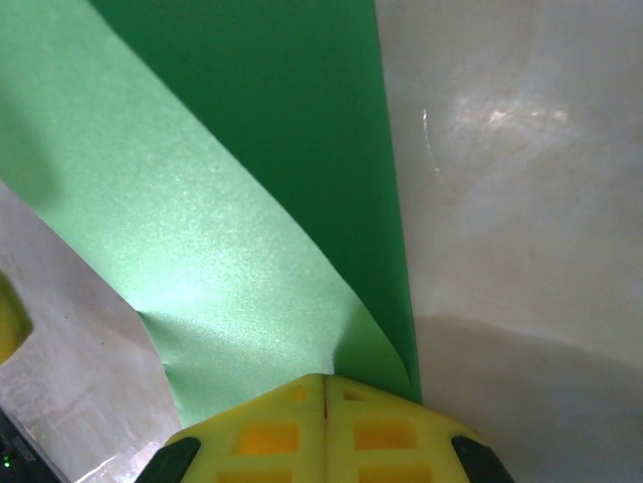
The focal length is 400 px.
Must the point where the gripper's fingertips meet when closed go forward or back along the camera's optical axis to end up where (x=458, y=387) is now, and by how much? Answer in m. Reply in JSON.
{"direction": "back", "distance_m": 0.021}

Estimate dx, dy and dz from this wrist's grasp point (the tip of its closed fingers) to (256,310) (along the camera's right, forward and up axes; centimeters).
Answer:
(-1.6, 0.1, 2.0)

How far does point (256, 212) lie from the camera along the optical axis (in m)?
0.079

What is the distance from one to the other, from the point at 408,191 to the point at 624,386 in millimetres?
42

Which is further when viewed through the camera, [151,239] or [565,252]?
[151,239]

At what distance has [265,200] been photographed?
0.076 m

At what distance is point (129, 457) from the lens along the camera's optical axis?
0.201m

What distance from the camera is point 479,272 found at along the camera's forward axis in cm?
6.4

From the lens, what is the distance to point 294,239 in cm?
7.7

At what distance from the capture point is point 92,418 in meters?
0.219

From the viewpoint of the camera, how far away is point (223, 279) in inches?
3.79

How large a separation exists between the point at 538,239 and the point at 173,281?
0.298ft

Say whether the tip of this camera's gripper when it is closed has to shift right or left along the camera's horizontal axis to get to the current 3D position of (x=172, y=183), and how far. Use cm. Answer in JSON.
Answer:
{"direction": "left", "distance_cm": 3.4}

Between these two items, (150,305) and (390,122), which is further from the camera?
(150,305)

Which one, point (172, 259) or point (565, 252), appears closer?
point (565, 252)

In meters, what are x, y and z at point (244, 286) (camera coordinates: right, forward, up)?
(-0.018, 0.093, -0.009)

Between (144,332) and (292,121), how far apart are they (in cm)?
11.3

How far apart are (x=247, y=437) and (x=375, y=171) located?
0.169ft

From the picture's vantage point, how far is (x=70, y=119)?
0.314ft

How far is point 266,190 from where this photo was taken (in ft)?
0.245

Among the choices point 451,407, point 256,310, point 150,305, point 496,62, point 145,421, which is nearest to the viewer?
point 496,62

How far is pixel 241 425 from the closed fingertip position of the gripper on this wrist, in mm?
28

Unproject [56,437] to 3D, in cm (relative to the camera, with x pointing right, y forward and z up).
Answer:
(-19.5, 28.8, -14.1)

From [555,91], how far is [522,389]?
46mm

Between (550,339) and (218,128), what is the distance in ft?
0.218

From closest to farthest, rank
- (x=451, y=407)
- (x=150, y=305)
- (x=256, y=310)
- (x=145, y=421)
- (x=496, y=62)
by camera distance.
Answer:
(x=496, y=62) < (x=451, y=407) < (x=256, y=310) < (x=150, y=305) < (x=145, y=421)

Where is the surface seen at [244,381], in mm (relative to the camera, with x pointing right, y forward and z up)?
(-22, 112, -39)
